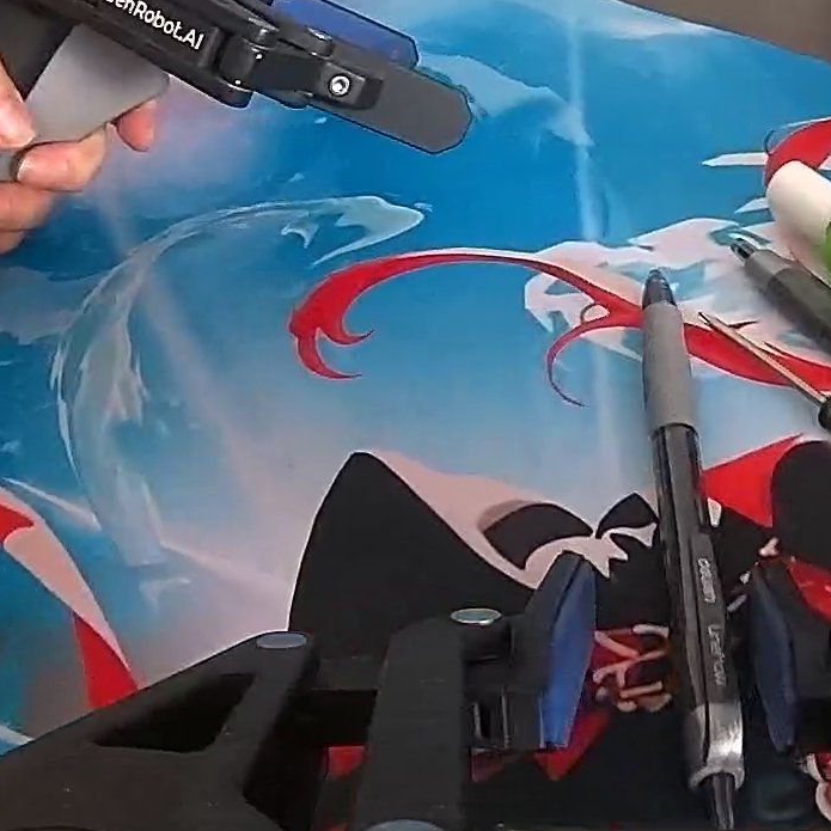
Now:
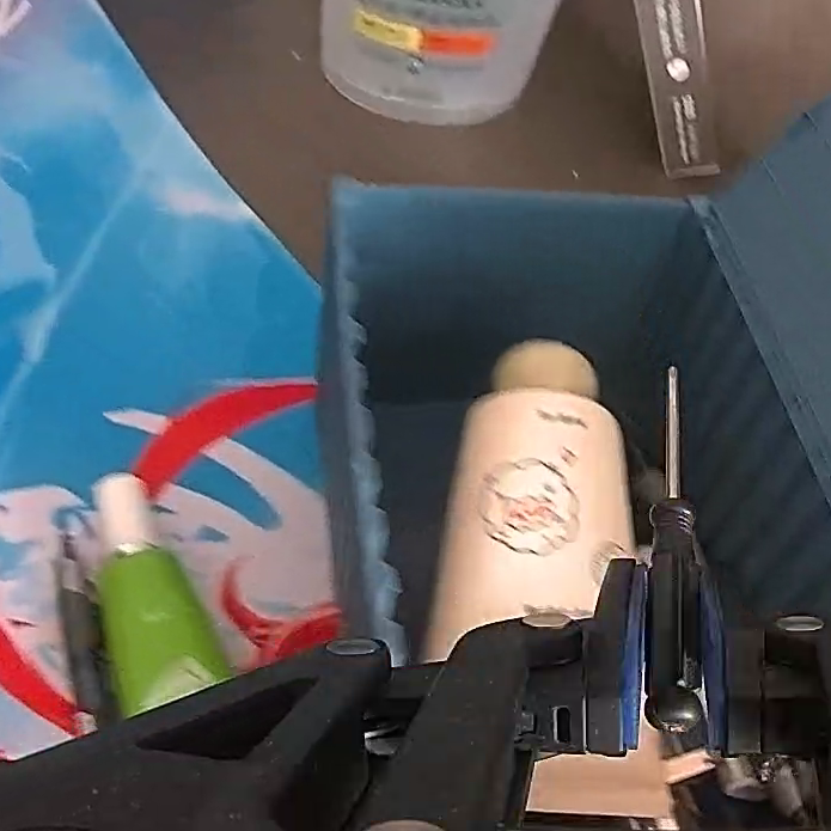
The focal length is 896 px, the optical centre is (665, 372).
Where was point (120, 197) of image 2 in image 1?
[569, 37]
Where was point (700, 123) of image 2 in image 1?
out of view
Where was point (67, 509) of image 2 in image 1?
[721, 230]
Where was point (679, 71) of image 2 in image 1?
out of view
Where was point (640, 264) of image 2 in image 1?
out of view
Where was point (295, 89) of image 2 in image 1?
out of view
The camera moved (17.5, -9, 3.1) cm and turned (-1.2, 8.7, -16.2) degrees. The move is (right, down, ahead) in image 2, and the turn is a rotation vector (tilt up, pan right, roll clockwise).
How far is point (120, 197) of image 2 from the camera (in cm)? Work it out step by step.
Same point in image 1: (569, 37)
Lens distortion: too large to triangulate
Estimated depth ≈ 31.7 cm
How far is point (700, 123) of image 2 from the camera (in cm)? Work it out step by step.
Same point in image 1: out of view, so can't triangulate
Estimated depth ≈ 43.0 cm
